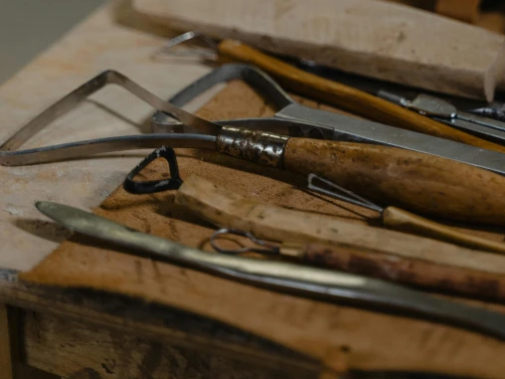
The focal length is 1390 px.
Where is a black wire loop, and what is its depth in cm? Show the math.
Pixel: (158, 182)
Edge pixels: (124, 190), (177, 161)
Span in pixels = sqrt((177 - 124)^2 + (190 - 161)^2) = 60 px
Real span: about 2.0 cm
Depth = focal length * real span / span in pixels = 1390 * 2.0 / 60 = 46.3 cm
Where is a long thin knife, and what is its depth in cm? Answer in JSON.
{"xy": [337, 288], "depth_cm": 41.7}
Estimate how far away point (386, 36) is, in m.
0.534
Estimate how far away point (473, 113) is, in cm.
51.4
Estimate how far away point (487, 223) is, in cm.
45.3
